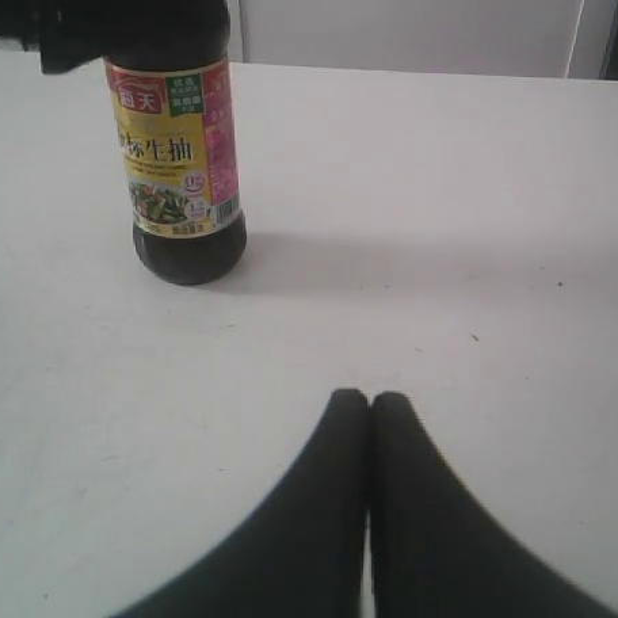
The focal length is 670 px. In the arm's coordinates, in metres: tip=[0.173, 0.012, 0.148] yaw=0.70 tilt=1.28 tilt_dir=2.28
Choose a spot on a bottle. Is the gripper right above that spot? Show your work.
Bottle: at (179, 157)
Spot straight below the gripper: below the picture
Error right in the picture ≈ -0.097 m
Error up in the picture ≈ 0.229 m
Picture right, in the arm's axes = (cos(yaw), sin(yaw)) = (cos(0.70), sin(0.70)) = (0.765, 0.644)
Picture up, in the arm's axes = (-sin(yaw), cos(yaw)) = (-0.644, 0.765)
Move = error right × picture right + error up × picture up = -0.097 × (0.765, 0.644) + 0.229 × (-0.644, 0.765) = (-0.222, 0.113) m
Goal = tip + move = (0.173, 0.012) + (-0.222, 0.113) = (-0.049, 0.125) m
Length of the move = √((-0.222)² + 0.113²) = 0.249 m
Lined up (within 0.02 m)? 0.249 ≥ 0.02, so no
